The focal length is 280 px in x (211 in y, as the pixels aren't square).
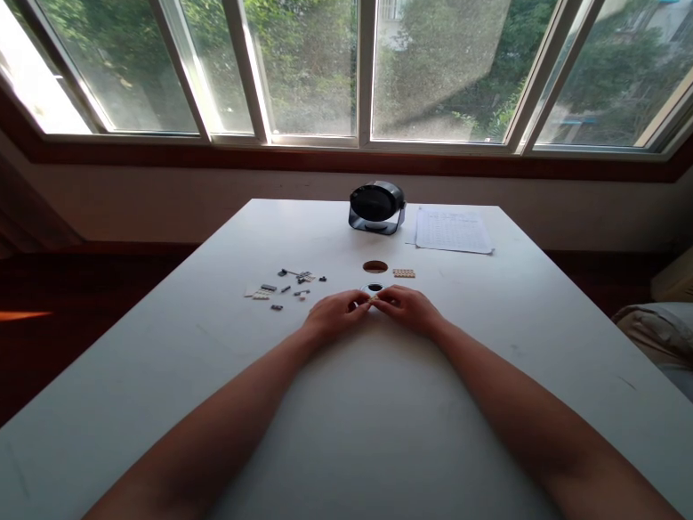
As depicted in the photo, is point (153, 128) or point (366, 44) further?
point (153, 128)

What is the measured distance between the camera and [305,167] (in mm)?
1452

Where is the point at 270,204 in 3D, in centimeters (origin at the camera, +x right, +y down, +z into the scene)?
(-26.9, -27.0, 101.6)

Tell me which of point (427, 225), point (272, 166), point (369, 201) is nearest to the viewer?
point (369, 201)

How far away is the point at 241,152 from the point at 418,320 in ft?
4.588

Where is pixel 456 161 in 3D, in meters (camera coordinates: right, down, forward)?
(0.553, -0.653, 1.285)

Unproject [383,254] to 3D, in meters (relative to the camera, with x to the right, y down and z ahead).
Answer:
(0.100, -0.021, 0.720)

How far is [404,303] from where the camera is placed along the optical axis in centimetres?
48.5

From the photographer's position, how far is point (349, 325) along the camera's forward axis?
47.9 centimetres

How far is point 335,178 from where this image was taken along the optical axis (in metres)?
1.500

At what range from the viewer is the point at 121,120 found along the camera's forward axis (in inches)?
51.97

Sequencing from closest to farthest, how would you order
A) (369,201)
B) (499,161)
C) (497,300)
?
1. (497,300)
2. (369,201)
3. (499,161)

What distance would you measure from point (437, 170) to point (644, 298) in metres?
1.769

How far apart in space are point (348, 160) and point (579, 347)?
4.214 feet

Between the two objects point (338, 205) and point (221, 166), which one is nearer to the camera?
point (338, 205)

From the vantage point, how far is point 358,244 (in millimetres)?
767

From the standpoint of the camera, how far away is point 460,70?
96.5 centimetres

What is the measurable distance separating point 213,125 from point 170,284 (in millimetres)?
1133

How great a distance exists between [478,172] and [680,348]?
118.2cm

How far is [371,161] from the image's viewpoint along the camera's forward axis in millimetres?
1323

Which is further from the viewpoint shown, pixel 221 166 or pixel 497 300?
pixel 221 166

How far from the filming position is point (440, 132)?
1.146 m

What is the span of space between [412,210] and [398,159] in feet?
1.813
